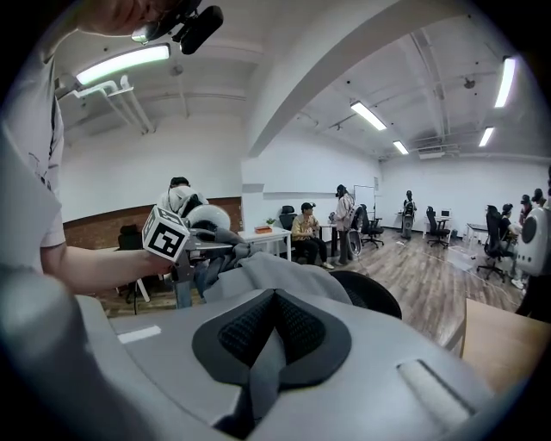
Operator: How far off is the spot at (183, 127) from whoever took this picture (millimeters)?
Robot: Approximately 1869 mm.
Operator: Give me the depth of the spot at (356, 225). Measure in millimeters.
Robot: The depth is 2256 mm.
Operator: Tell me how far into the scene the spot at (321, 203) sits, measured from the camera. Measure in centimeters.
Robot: About 350.1 cm from the camera.
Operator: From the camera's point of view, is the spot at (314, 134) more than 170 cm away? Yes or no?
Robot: yes
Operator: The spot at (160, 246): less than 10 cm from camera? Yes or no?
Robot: no
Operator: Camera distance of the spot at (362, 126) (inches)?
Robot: 106.0 in or so.
